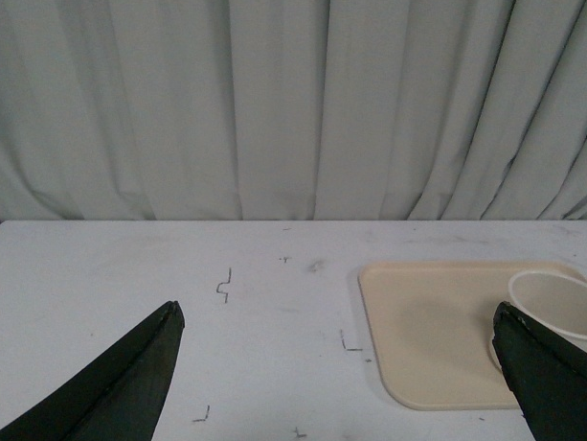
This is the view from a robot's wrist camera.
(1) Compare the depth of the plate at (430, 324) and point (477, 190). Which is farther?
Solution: point (477, 190)
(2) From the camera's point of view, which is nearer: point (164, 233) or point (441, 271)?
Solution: point (441, 271)
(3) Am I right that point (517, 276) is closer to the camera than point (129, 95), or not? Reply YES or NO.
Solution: YES
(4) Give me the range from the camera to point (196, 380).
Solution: 375 millimetres
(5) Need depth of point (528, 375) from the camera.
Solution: 86 millimetres
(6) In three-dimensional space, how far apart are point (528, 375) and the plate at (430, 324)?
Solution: 379 millimetres
